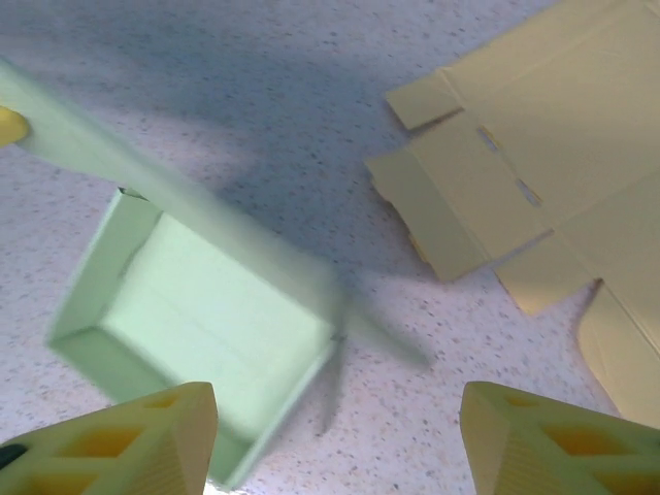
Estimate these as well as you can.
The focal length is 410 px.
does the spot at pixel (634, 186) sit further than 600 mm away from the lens no
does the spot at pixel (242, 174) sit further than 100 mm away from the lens yes
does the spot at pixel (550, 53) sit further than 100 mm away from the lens yes
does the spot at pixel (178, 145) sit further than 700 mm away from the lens no
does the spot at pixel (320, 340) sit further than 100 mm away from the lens yes
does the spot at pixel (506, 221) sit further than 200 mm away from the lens yes
